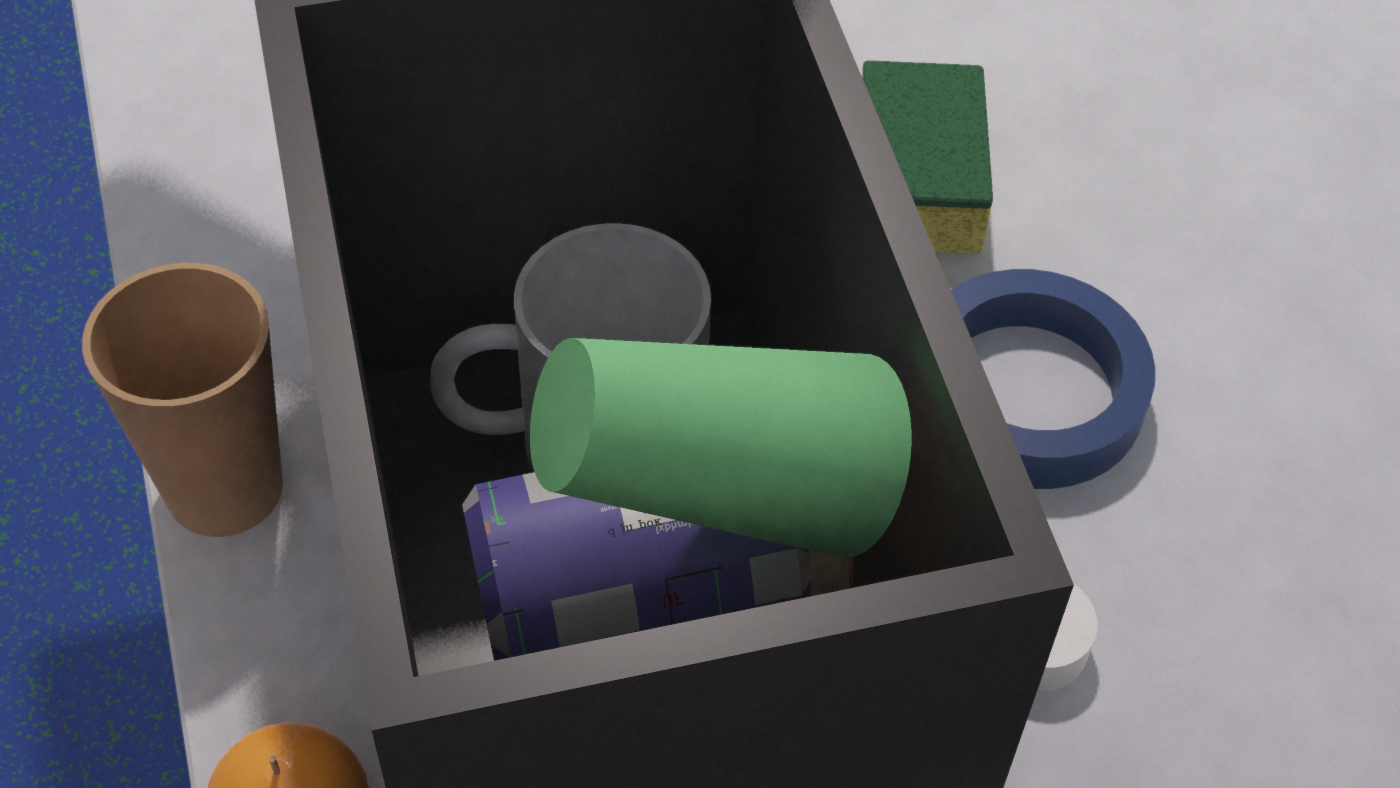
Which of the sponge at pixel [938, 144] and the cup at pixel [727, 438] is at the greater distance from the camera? the sponge
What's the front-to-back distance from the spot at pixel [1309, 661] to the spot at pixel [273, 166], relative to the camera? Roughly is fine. about 15 cm
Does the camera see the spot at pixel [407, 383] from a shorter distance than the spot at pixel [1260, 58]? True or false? true
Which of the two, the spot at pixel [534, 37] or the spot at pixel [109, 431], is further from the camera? the spot at pixel [109, 431]
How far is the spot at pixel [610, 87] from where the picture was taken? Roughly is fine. about 75 cm
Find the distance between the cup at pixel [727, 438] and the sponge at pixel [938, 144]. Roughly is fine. about 36 cm
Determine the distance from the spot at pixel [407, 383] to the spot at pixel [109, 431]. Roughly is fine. about 80 cm
